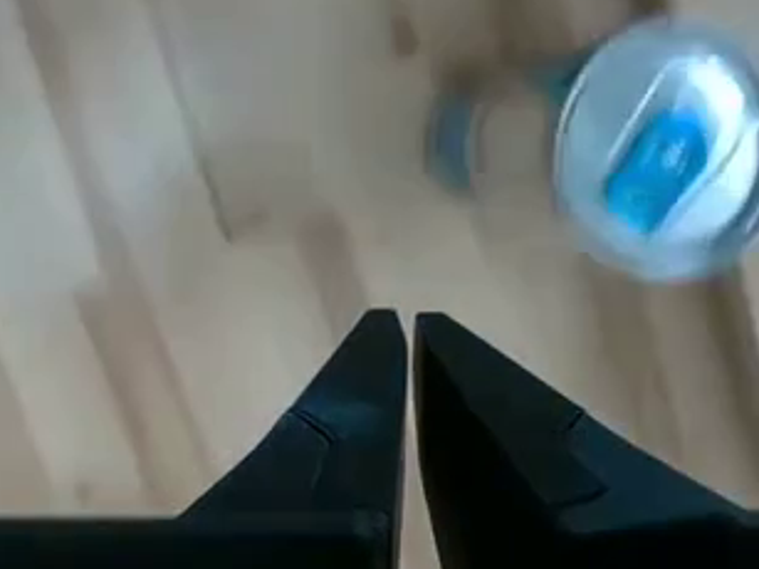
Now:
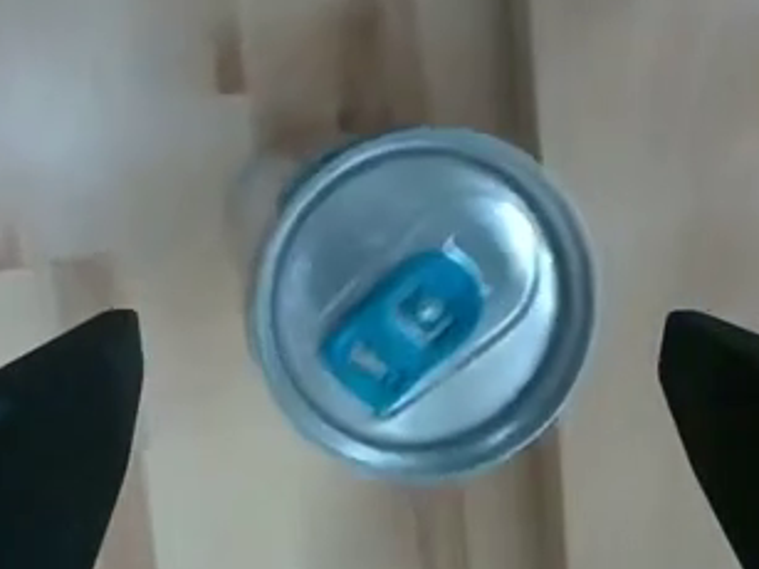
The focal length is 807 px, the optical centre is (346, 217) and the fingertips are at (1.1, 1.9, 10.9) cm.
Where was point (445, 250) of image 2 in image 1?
[675, 110]
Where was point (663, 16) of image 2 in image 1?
out of view
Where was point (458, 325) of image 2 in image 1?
[696, 156]
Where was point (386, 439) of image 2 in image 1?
[664, 247]
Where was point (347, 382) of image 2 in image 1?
[629, 213]
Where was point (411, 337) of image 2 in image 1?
[666, 172]
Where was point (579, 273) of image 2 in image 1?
out of view
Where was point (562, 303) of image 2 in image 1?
out of view
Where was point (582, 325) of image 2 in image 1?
out of view
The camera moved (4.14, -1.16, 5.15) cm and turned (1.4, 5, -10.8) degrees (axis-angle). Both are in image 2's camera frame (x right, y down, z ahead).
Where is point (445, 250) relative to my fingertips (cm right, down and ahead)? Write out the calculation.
In image 1: (675, 110)
Lens distortion: small
With the camera's turn undone = (675, 110) rotated by (-1.4, -5, 10.8) degrees = (607, 188)
Parallax in x = 607 - 445 = 162 px
Pixels from centre = 607 - 346 = 261 px
Depth = (focal length * move right - pixels from centre * move ahead) / parallax = (807 * 4.14 - 261 * 5.15) / 162 = (3340.98 - 1344.15) / 162 = 1996.83 / 162 = 12.3 cm
Right of the camera = (x - centre x) * depth / focal length = (445 - 346) * 12.3 / 807 = 1.5 cm
Down from the camera = (y - centre y) * depth / focal length = (250 - 217) * 12.3 / 807 = 0.5 cm
From the fingertips = (right, down, depth) - fingertips = (1.5, 0.5, 12.3) - (1.1, 1.9, 10.9) = (0.4, -1.4, 1.4) cm
Is that point where the fingertips would close? no
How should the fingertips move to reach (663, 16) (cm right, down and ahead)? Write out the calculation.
In image 1: out of view, so can't triangulate
Estimated depth: about 21.3 cm
Right of the camera = (x - centre x) * depth / focal length = (663 - 346) * 21.3 / 807 = 8.4 cm
Down from the camera = (y - centre y) * depth / focal length = (16 - 217) * 21.3 / 807 = -5.3 cm
From the fingertips = (right, down, depth) - fingertips = (8.4, -5.3, 21.3) - (1.1, 1.9, 10.9) = (7.3, -7.2, 10.4) cm
Is that point where the fingertips would close? no
